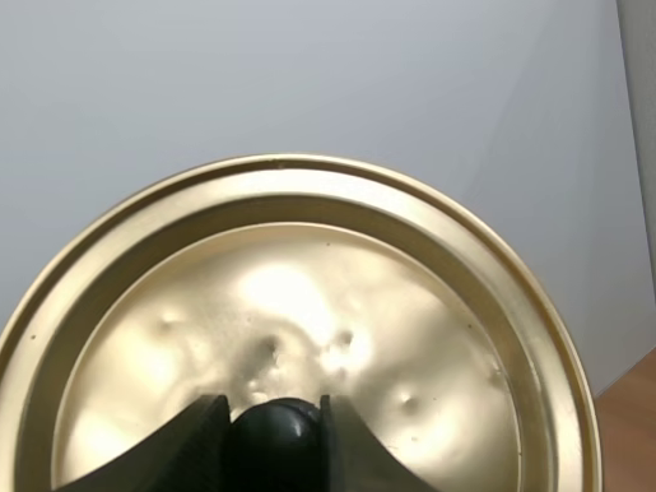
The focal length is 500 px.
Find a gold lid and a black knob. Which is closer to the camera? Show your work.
Gold lid: at (252, 279), depth ≈ 15.0 cm
Black knob: at (273, 440), depth ≈ 11.7 cm
Depths: 11.7 < 15.0
Closer to the camera: black knob
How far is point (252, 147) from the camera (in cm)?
41.7
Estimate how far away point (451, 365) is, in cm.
14.5
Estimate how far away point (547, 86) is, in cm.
57.4
